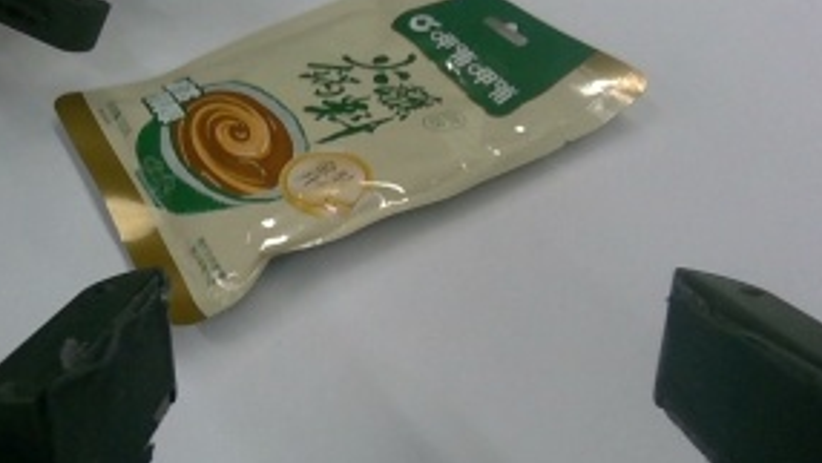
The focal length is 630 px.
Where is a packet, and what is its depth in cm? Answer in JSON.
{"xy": [329, 125], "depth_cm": 21.8}
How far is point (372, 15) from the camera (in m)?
0.27
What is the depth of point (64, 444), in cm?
6.6
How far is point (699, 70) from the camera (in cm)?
24.7
